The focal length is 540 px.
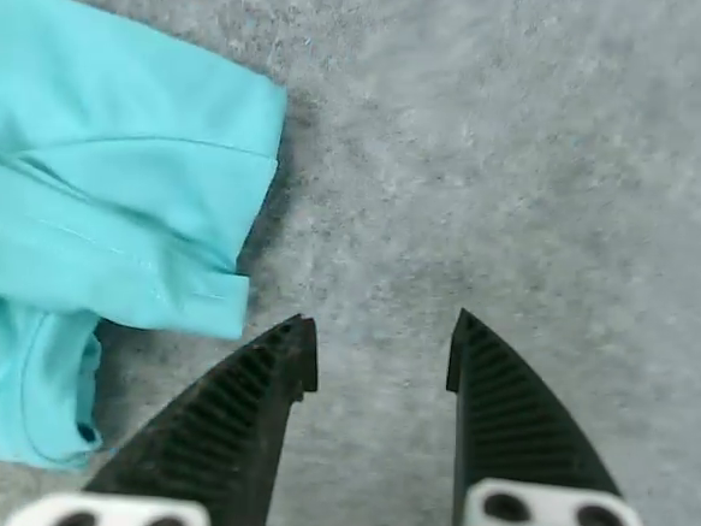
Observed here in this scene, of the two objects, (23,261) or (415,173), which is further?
(415,173)

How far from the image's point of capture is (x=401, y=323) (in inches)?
8.97

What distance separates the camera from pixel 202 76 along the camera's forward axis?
0.177 metres

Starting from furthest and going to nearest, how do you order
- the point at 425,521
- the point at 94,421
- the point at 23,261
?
the point at 425,521 > the point at 94,421 > the point at 23,261

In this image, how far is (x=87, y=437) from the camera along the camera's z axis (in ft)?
0.579

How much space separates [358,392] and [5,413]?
12.5cm

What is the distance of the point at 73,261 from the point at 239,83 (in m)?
0.076

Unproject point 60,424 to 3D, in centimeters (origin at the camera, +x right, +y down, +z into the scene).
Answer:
(-9.0, 5.0, 17.1)

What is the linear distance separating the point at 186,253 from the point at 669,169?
216 mm

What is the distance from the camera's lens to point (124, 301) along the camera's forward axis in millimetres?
172

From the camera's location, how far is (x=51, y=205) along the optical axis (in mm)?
165

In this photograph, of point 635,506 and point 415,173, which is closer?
point 415,173

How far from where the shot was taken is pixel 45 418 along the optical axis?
0.558 feet

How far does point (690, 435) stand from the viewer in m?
0.280

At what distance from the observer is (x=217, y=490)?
0.082m

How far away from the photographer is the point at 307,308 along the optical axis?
217 mm

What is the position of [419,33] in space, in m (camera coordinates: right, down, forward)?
(0.027, -0.089, 0.212)

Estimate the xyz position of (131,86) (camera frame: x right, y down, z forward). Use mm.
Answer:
(-69, -56, 173)

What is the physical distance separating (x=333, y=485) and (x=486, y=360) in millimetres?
144

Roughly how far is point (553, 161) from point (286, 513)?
0.186 meters

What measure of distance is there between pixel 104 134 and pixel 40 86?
25mm

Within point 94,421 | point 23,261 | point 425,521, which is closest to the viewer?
point 23,261
